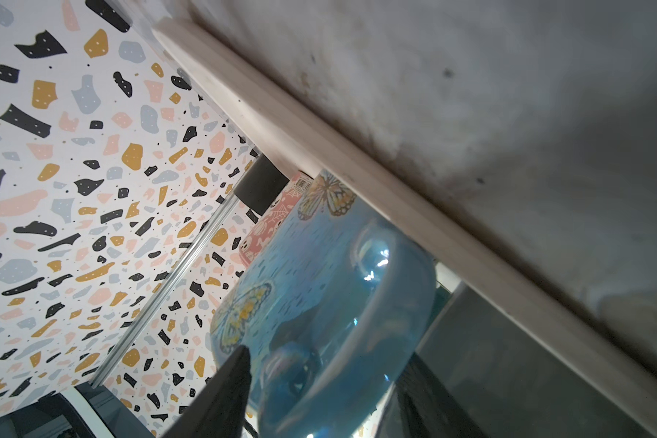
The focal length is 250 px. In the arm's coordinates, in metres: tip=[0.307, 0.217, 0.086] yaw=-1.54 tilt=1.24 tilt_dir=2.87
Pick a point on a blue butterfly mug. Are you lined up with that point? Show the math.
Blue butterfly mug: pixel (326, 307)
Spot straight below the gripper: (333, 339)
Offset right in the picture ≈ -0.010 m
Offset up in the picture ≈ -0.001 m
Picture right, in the arm's axes = (cos(yaw), sin(yaw)) = (cos(-1.54), sin(-1.54)) = (0.031, -1.000)
Picture up, in the arm's axes = (-sin(yaw), cos(yaw)) = (1.000, 0.031)
Move = offset right × picture right + offset up × picture up = -0.010 × (0.031, -1.000) + (-0.001) × (1.000, 0.031) = (-0.001, 0.010) m
Goal = tip + move = (0.307, 0.217) + (-0.001, 0.010) = (0.306, 0.227) m
Length of the move = √((-0.001)² + 0.010²) = 0.010 m
Lined up (within 0.02 m)? 0.010 < 0.02, so yes
